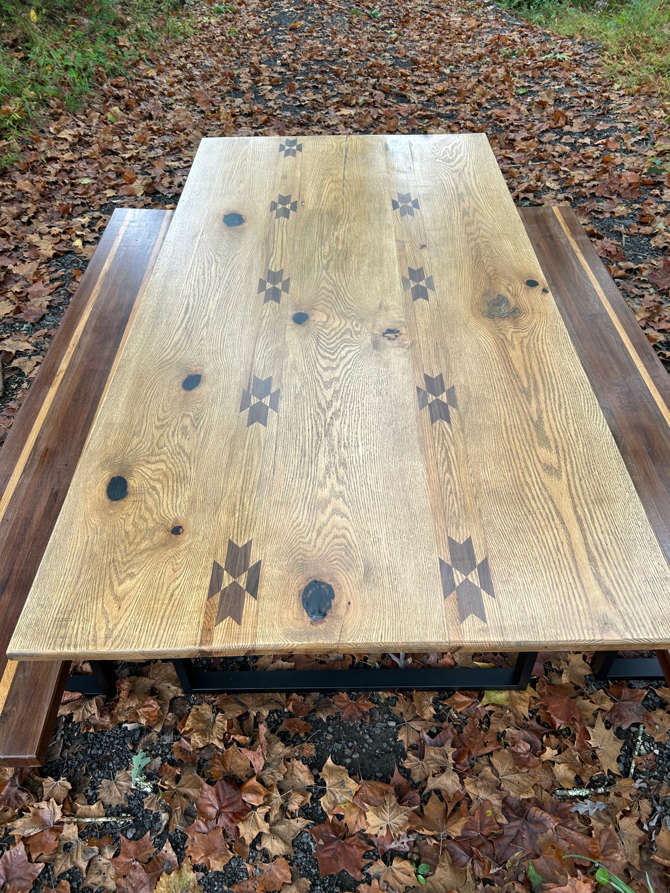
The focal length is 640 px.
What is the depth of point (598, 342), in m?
1.494
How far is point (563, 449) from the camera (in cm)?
103.8
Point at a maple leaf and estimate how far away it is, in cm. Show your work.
Pixel: (521, 830)
Edges: (496, 861), (538, 807)
Apparent size = √((538 - 496)² + (861 - 807)²) = 68 px
Real size ≈ 12.4 cm
Depth = focal length × real size / apparent size = 640 × 12.4 / 68 = 116.7 cm
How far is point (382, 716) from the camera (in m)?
1.335
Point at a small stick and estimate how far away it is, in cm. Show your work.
Pixel: (583, 791)
Edges: (554, 793), (614, 786)
Apparent size = √((614 - 554)² + (793 - 786)²) = 60 px
Real size ≈ 11.5 cm
Depth = focal length × real size / apparent size = 640 × 11.5 / 60 = 122.7 cm
